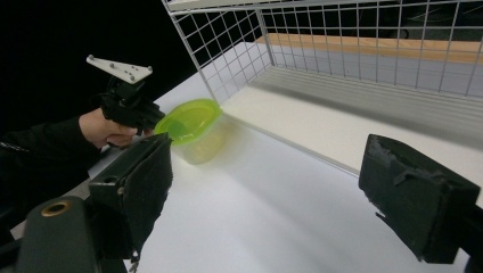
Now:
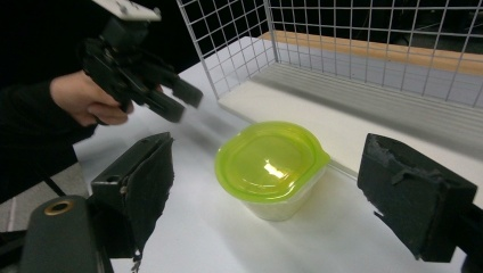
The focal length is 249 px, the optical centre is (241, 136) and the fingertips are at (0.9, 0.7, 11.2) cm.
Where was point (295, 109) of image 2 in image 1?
[294, 111]
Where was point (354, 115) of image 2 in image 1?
[351, 113]
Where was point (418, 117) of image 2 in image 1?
[412, 111]
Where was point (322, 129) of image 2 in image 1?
[321, 128]
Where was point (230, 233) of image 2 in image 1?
[236, 234]
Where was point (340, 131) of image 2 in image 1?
[337, 129]
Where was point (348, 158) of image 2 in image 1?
[347, 155]
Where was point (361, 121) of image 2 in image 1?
[357, 118]
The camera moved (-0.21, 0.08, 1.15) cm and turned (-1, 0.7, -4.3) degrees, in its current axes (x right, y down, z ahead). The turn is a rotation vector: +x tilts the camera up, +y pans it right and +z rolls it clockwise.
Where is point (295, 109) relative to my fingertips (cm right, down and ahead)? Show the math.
In image 1: (294, 111)
Lens distortion: small
With the camera's turn undone = (294, 111) rotated by (1, -0.7, 4.3) degrees = (293, 111)
Disparity in x = 293 − 295 = -2 px, too small to triangulate
Estimated depth ≈ 36.5 cm
Right of the camera = (x − centre x) × depth / focal length = (295 − 241) × 36.5 / 249 = 7.9 cm
Down from the camera = (y − centre y) × depth / focal length = (109 − 136) × 36.5 / 249 = -4.0 cm
Offset = (right, down, depth) − fingertips = (7.9, -4.0, 36.5) − (0.9, 0.7, 11.2) = (7.0, -4.7, 25.3) cm
Between the fingers? no
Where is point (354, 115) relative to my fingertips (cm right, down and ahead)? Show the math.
In image 1: (351, 113)
Lens distortion: small
With the camera's turn undone = (351, 113) rotated by (1, -0.7, 4.3) degrees = (349, 117)
Disparity in x = 349 − 354 = -5 px, too small to triangulate
Estimated depth ≈ 32.2 cm
Right of the camera ≈ 14.8 cm
Down from the camera ≈ -2.7 cm
Offset = (right, down, depth) − fingertips = (14.8, -2.7, 32.2) − (0.9, 0.7, 11.2) = (13.9, -3.4, 21.0) cm
Between the fingers? no
